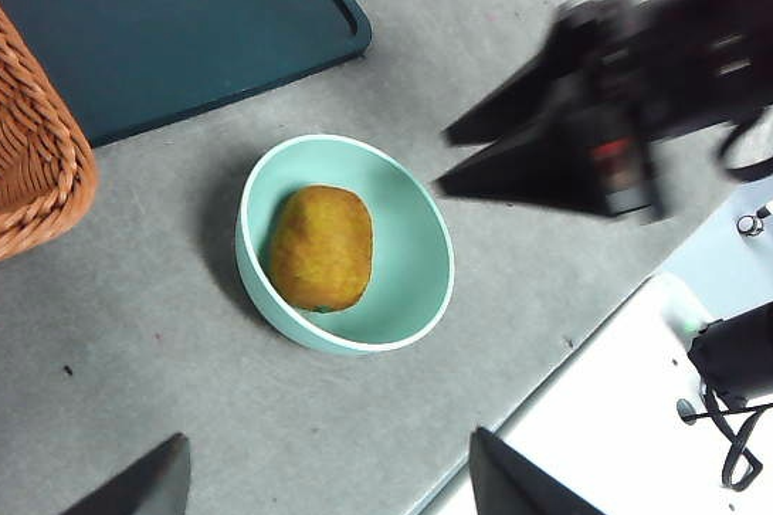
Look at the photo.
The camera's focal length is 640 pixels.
Edge to edge, how wide is the yellowish fruit?

56 mm

depth from camera for the bowl

372 mm

